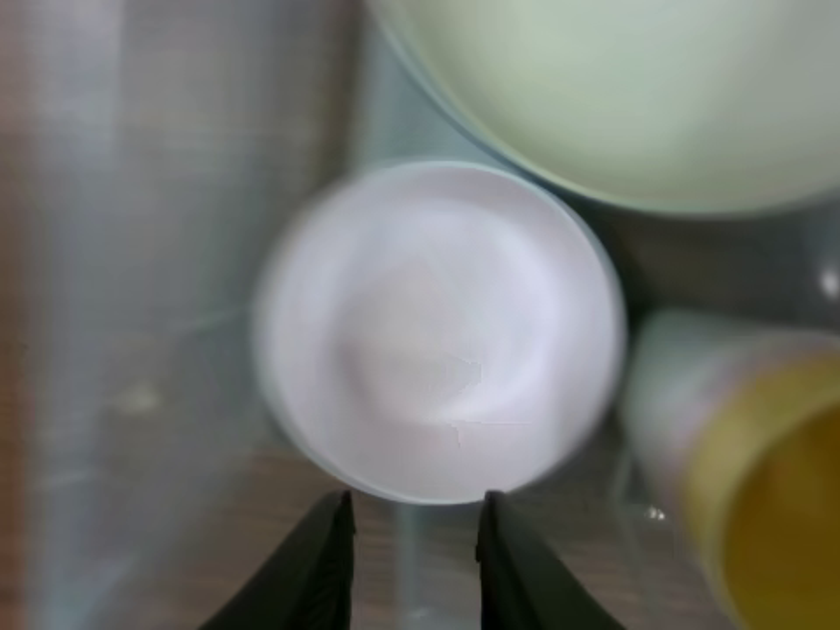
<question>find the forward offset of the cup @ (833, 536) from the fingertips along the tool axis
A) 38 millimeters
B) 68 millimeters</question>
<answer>A</answer>
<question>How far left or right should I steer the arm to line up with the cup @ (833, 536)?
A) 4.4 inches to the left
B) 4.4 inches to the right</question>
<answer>B</answer>
